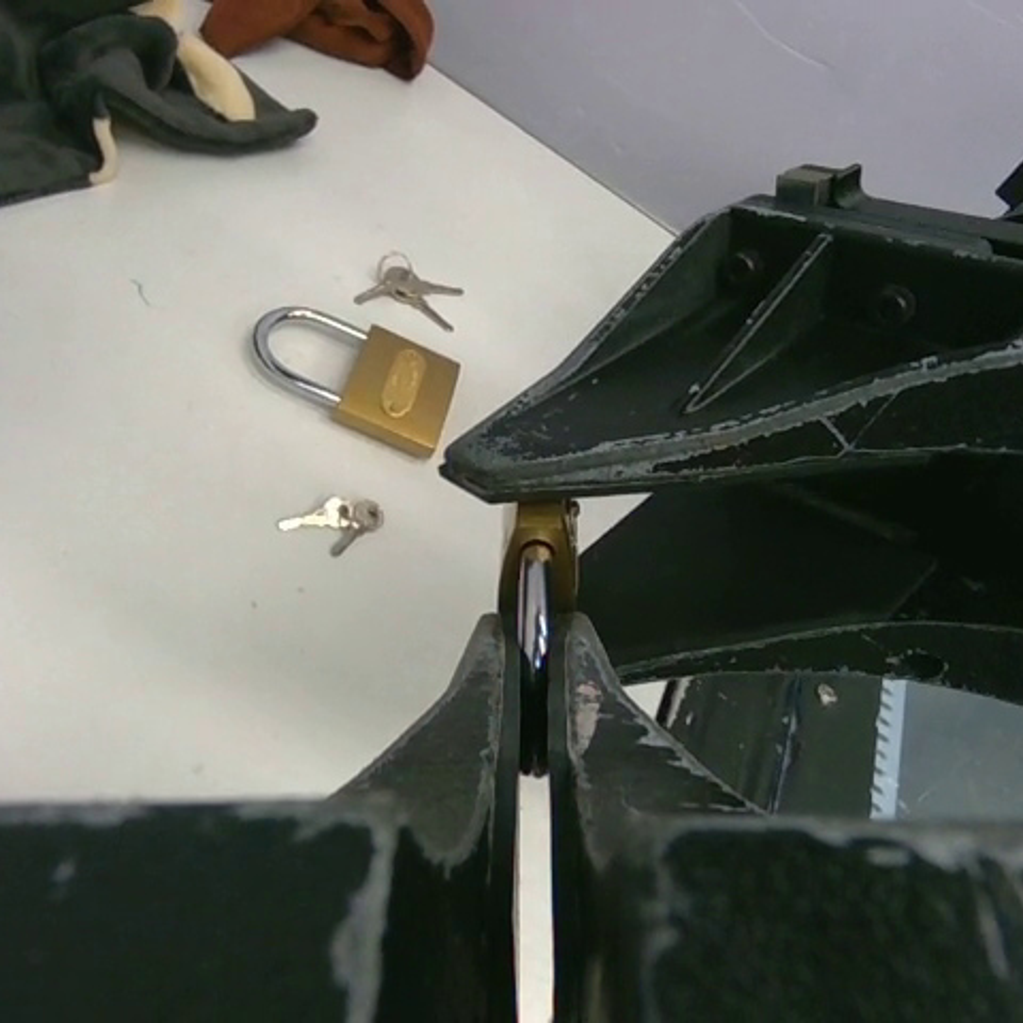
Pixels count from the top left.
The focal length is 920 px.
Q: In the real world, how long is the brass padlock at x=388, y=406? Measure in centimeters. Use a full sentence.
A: Measured along its longest side, the brass padlock at x=388, y=406 is about 10 centimeters.
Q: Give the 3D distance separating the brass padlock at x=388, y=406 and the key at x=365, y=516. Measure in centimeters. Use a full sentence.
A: Going straight from the brass padlock at x=388, y=406 to the key at x=365, y=516 covers 6 centimeters.
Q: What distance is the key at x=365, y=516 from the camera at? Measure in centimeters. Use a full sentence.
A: From where the picture was taken, the key at x=365, y=516 is about 41 centimeters away.
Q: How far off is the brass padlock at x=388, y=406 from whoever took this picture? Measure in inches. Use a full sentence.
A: The estimated depth of the brass padlock at x=388, y=406 from the camera is 17 inches.
